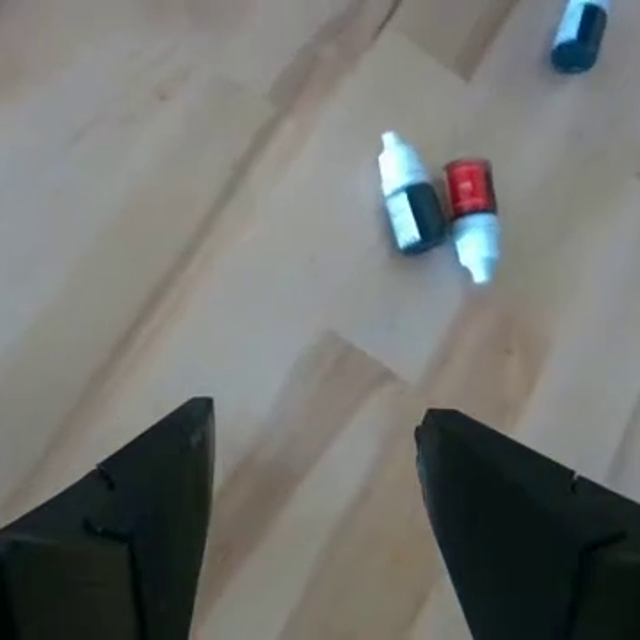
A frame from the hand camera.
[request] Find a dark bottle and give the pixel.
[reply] (411,196)
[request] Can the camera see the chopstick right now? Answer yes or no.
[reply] No.
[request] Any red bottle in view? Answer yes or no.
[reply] Yes.
